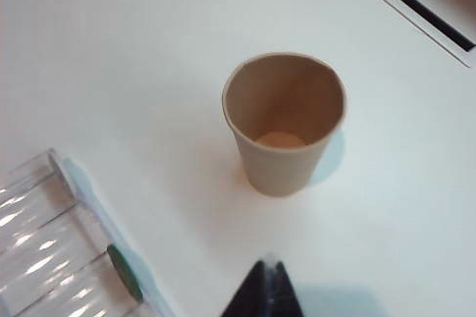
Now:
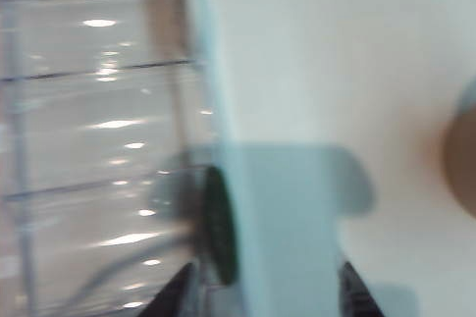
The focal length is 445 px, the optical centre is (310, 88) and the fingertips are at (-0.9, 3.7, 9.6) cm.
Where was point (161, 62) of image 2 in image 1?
[63, 211]
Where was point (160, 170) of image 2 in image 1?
[83, 268]
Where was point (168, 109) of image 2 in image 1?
[76, 233]
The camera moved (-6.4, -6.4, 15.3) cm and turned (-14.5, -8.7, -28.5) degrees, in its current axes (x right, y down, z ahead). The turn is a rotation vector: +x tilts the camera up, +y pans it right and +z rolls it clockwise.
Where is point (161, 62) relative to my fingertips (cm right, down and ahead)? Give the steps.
In image 1: (63, 211)
Lens distortion: small
With the camera's turn undone = (63, 211) rotated by (14.5, 8.7, 28.5) degrees = (144, -11)
Parallax in y = -11 - 62 = -73 px
Pixels from centre = -11 - 88 = -99 px
Depth = (focal length · move down - pixels from centre · move ahead) / parallax = (445 · (-6.4) - (-99) · 15.3) / (-73) = (-2848 - (-1514.7)) / (-73) = -1333.3 / (-73) = 18.3 cm
Right of the camera = (x - centre x) · depth / focal length = (161 - 310) · 18.3 / 445 = -6.1 cm
Down from the camera = (y - centre y) · depth / focal length = (62 - 88) · 18.3 / 445 = -1.1 cm
From the fingertips = (right, down, depth) - fingertips = (-6.1, -1.1, 18.3) - (-0.9, 3.7, 9.6) = (-5.2, -4.8, 8.7) cm
Would the fingertips close on that exact spot? no
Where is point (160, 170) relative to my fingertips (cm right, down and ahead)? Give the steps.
In image 1: (83, 268)
Lens distortion: small
With the camera's turn undone = (83, 268) rotated by (14.5, 8.7, 28.5) degrees = (141, 45)
Parallax in y = 45 - 170 = -125 px
Pixels from centre = 45 - 88 = -43 px
Depth = (focal length · move down - pixels from centre · move ahead) / parallax = (445 · (-6.4) - (-43) · 15.3) / (-125) = (-2848 - (-657.9)) / (-125) = -2190.1 / (-125) = 17.5 cm
Right of the camera = (x - centre x) · depth / focal length = (160 - 310) · 17.5 / 445 = -5.9 cm
Down from the camera = (y - centre y) · depth / focal length = (170 - 88) · 17.5 / 445 = 3.2 cm
From the fingertips = (right, down, depth) - fingertips = (-5.9, 3.2, 17.5) - (-0.9, 3.7, 9.6) = (-5.0, -0.5, 7.9) cm
Would the fingertips close on that exact spot? no
